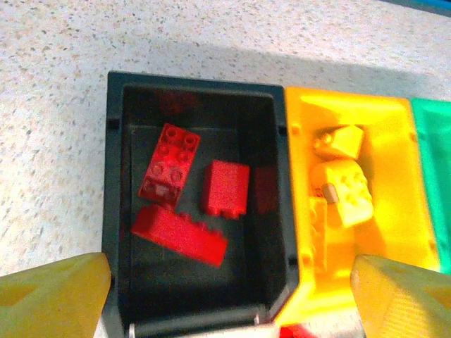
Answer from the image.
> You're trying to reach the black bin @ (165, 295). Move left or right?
left
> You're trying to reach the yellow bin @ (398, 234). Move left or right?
right
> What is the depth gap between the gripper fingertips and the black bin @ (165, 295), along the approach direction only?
8.4 centimeters
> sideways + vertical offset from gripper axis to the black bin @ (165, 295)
left 5.2 centimeters and down 12.2 centimeters
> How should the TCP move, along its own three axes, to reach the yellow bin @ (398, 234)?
right 14.6 centimeters, down 8.4 centimeters and forward 11.9 centimeters
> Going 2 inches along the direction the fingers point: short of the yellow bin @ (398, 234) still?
yes
